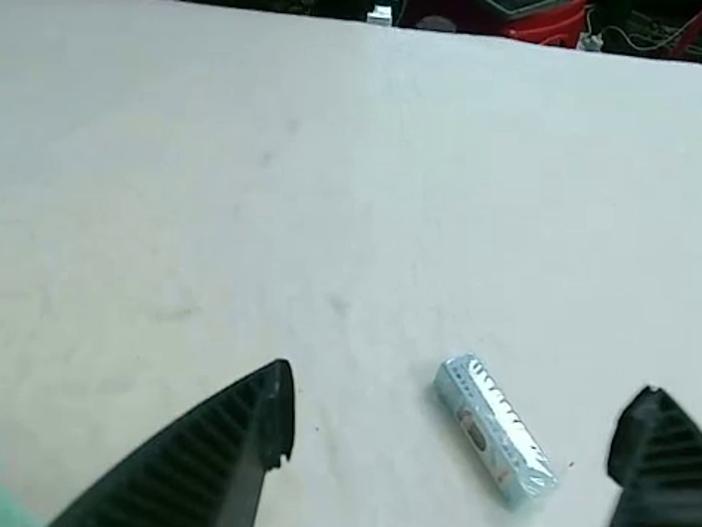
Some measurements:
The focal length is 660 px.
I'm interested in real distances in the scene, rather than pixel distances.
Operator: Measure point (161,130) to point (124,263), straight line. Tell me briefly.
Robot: Looks like 94 millimetres.
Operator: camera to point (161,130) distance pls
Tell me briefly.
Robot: Close to 355 millimetres.
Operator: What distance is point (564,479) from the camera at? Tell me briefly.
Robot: It's roughly 260 millimetres from the lens.
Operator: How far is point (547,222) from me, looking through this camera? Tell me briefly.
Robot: Close to 352 millimetres.
